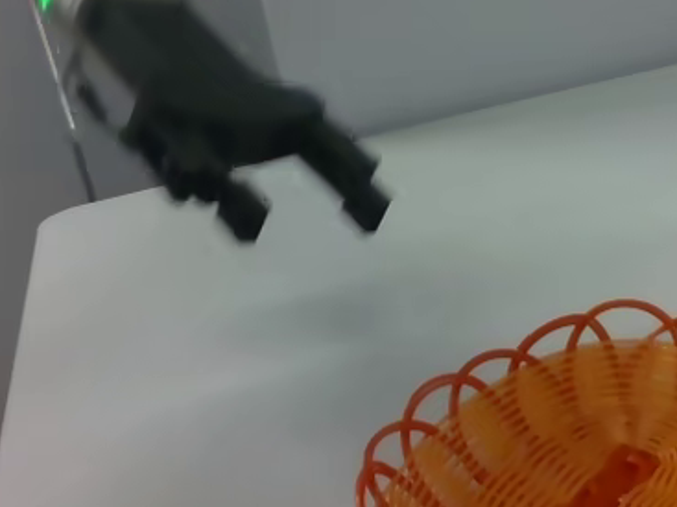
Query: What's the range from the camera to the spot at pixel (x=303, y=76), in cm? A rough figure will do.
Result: 88 cm.
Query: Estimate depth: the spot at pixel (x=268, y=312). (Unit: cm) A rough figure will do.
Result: 64 cm.
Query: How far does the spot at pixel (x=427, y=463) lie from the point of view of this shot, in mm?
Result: 443 mm.
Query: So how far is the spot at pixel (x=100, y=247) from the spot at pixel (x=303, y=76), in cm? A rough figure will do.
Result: 21 cm.
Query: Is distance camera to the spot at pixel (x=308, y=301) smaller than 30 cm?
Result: No.
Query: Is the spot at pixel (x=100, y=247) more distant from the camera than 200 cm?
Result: No.
